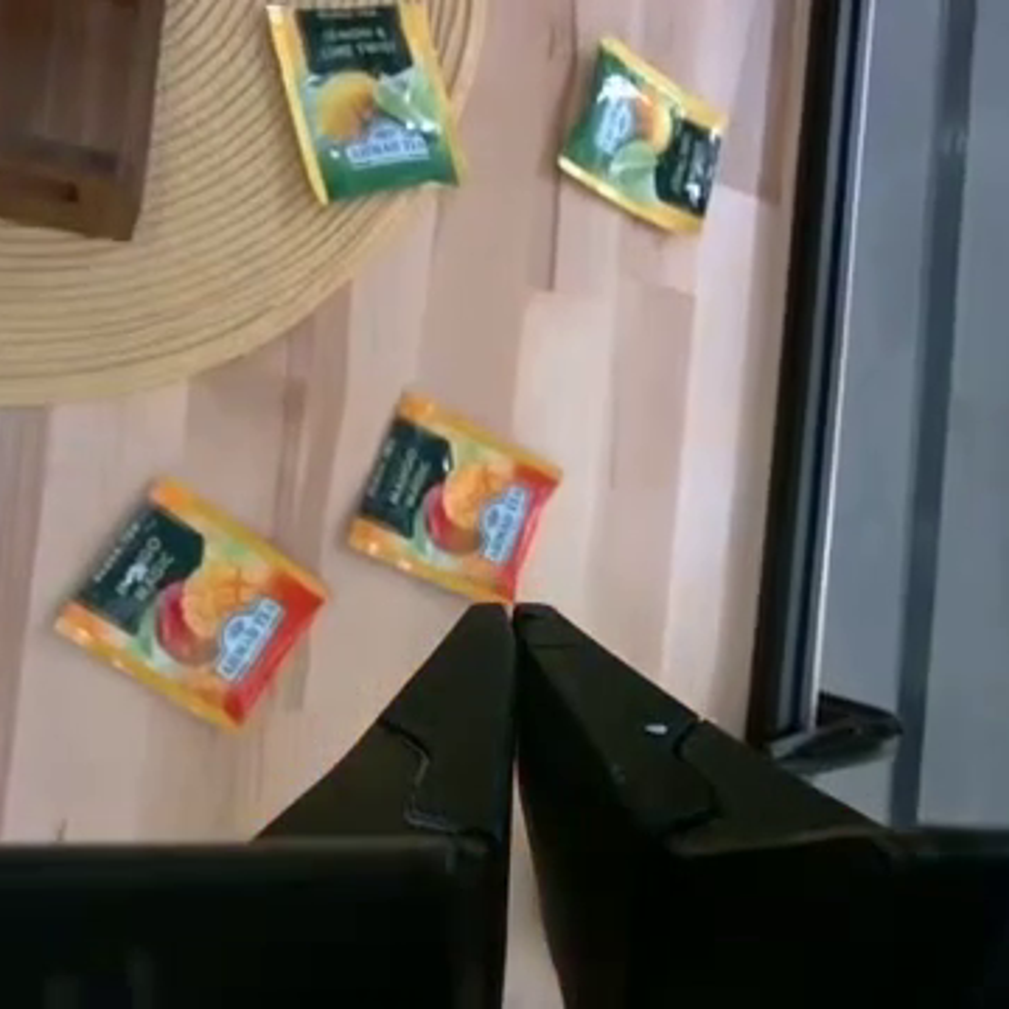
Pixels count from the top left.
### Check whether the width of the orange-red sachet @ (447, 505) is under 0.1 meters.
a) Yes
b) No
a)

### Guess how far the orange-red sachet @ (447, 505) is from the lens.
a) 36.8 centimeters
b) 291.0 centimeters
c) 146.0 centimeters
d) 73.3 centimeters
a)

